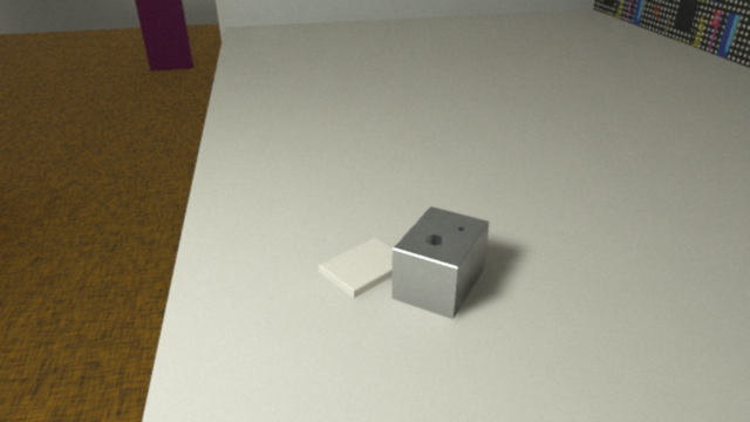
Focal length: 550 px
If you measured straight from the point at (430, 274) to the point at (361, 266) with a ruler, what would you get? ~3 inches.
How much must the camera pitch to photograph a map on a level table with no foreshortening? ~59 deg.
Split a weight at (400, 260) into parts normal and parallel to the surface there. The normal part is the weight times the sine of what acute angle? ~0 deg.
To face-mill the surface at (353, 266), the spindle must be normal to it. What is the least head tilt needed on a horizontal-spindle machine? ~90 deg.
